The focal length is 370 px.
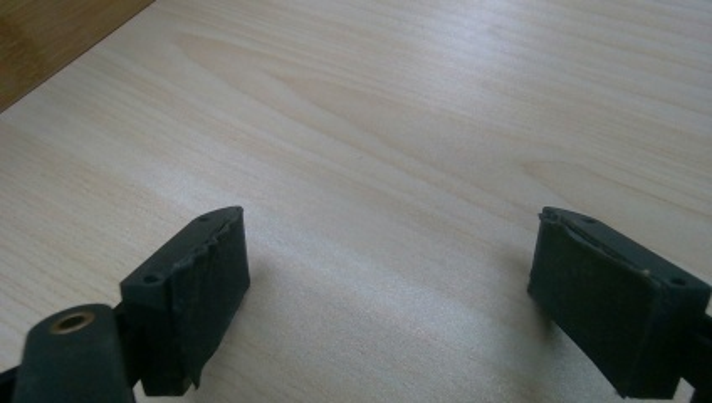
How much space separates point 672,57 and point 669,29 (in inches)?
0.74

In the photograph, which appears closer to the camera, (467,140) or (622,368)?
(622,368)

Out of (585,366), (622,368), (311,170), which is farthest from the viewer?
(311,170)

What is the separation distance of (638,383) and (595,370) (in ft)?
0.115

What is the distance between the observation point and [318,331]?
0.315 ft

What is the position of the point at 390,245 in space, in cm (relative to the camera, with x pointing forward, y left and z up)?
(10.8, -1.0, -1.3)

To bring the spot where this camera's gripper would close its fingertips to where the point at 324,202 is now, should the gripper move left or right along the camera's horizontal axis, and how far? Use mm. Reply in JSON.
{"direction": "left", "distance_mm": 18}

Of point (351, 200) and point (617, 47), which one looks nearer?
point (351, 200)

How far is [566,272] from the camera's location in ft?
0.245

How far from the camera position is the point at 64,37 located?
13.8cm

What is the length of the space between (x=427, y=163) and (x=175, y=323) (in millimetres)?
89

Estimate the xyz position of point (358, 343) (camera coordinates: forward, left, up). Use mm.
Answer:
(95, -1, -37)

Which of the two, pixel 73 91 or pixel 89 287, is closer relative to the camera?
pixel 89 287

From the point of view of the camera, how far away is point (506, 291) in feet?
0.333

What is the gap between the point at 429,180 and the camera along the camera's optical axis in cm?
11.9

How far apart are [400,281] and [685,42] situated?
0.162 meters

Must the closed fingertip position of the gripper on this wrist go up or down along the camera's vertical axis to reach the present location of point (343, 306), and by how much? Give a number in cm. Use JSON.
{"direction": "down", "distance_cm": 2.2}

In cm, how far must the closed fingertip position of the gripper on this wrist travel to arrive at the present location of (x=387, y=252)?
1.0

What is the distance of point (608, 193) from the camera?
11.7 centimetres

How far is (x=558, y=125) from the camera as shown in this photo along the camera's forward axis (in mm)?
131

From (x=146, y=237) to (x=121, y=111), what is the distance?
0.055 metres

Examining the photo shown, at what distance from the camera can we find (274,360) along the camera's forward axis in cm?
9.3

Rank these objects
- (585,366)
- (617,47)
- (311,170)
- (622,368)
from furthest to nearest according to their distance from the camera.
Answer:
(617,47) > (311,170) > (585,366) > (622,368)

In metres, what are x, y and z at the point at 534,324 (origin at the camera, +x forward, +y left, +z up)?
(0.097, -0.048, -0.033)

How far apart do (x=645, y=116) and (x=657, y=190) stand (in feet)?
0.107

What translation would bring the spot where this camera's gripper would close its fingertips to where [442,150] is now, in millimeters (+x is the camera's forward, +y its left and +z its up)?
(12, -21, 24)

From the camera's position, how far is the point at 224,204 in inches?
4.51
